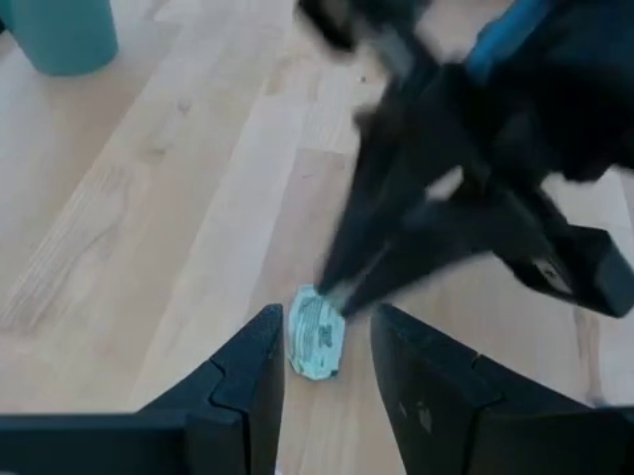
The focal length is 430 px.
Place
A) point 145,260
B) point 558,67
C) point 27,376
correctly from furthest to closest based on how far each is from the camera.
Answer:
point 145,260 → point 27,376 → point 558,67

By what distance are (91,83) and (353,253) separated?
29.3cm

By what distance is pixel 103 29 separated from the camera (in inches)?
12.99

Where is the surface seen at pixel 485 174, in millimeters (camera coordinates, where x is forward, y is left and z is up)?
(161, -61, 23)

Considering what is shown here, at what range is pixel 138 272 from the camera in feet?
0.806

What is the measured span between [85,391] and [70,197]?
132 mm

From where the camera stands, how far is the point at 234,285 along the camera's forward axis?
247 mm

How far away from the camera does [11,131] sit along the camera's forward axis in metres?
0.299

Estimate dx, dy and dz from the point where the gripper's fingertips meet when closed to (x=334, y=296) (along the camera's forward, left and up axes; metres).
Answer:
(0.060, -0.005, -0.003)

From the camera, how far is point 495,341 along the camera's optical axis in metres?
0.242

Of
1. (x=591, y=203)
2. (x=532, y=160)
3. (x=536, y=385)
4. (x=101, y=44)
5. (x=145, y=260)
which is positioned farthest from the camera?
(x=101, y=44)

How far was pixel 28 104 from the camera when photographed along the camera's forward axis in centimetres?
31.7

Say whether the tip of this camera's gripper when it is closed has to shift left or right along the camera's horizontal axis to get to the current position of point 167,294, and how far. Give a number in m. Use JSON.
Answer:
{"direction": "left", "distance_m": 0.088}

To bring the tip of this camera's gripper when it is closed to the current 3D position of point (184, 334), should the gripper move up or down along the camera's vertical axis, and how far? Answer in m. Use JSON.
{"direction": "down", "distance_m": 0.033}

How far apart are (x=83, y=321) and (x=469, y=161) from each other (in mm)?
209

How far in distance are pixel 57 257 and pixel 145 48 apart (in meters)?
0.218

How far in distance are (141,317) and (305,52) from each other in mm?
273

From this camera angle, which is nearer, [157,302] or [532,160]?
[532,160]

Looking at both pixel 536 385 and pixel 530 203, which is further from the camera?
pixel 530 203

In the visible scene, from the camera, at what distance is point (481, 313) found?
25.1 cm

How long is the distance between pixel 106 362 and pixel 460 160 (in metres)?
0.195

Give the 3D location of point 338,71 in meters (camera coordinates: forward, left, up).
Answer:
(0.369, -0.018, 0.142)

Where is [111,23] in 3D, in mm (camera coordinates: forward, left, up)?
(341, 170, 178)

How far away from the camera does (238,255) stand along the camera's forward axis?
10.18 inches

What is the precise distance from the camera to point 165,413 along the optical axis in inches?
1.40

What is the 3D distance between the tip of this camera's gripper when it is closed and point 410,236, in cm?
6.7

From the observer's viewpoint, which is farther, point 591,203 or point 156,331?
point 591,203
